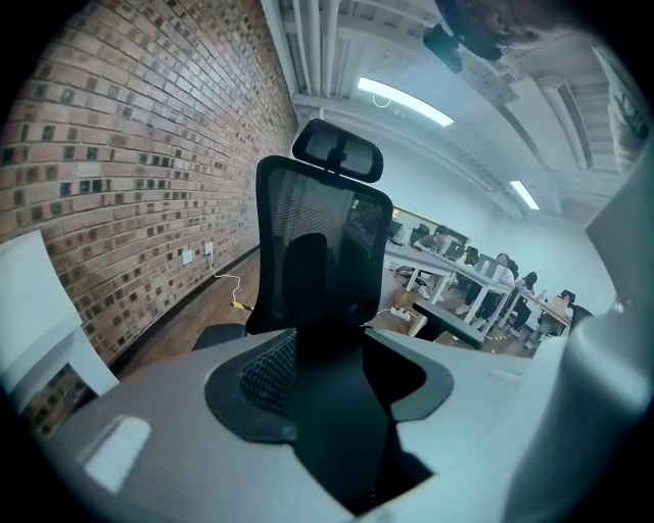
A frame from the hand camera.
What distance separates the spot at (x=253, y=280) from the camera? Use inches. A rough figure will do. 59 in
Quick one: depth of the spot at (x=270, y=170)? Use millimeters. 396 mm
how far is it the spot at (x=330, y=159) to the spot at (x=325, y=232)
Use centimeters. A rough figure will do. 27 cm
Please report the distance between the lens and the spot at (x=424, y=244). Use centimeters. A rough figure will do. 232 cm
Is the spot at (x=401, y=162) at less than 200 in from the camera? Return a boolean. true
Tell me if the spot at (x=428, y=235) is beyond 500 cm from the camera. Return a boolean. false
